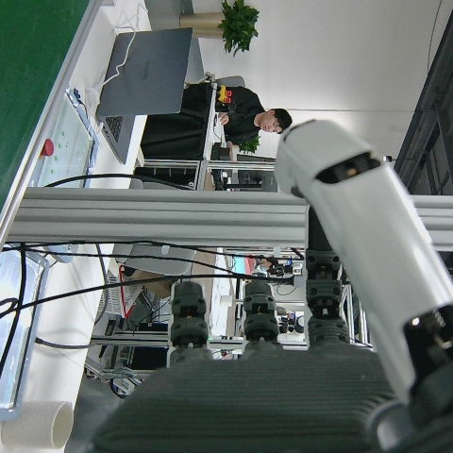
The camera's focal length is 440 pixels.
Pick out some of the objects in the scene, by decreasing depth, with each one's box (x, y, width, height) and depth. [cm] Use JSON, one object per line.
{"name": "gray laptop", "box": [96, 28, 96, 135], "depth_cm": 111.8}
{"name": "white tape roll", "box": [1, 401, 73, 48], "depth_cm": 74.5}

